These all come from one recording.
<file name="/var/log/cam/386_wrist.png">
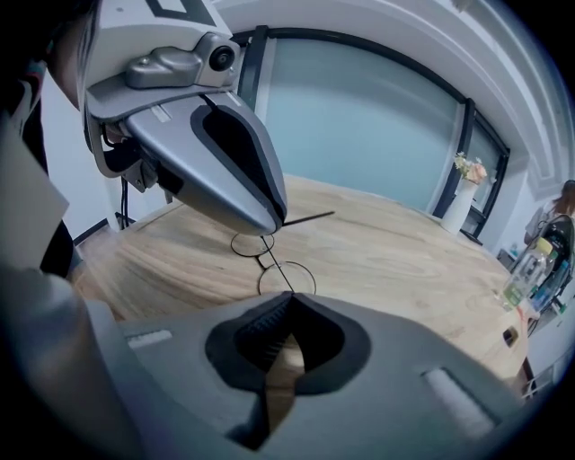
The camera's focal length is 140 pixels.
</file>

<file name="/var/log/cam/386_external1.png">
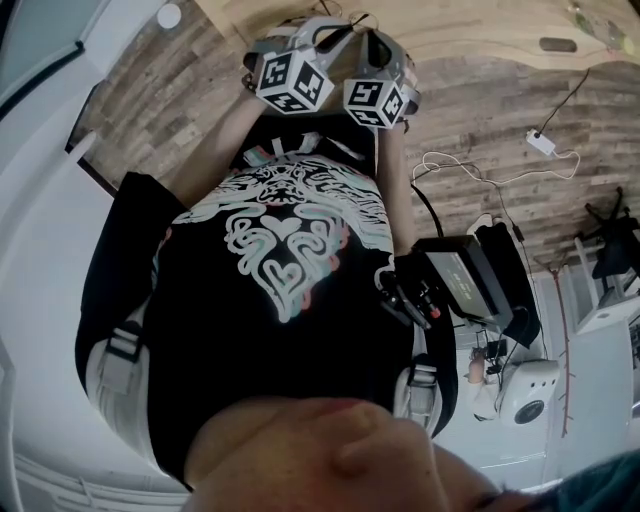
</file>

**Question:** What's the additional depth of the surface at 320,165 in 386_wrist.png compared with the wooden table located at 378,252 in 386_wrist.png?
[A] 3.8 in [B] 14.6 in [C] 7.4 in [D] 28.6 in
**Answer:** [D]

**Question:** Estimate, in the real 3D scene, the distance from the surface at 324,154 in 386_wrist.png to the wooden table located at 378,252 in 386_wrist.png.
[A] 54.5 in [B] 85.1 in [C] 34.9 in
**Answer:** [C]

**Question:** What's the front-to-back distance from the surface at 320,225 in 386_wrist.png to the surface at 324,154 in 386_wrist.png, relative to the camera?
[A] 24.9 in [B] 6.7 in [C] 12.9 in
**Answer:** [A]

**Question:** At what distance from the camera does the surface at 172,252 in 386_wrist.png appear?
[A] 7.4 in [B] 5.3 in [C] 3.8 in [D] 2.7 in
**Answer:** [B]

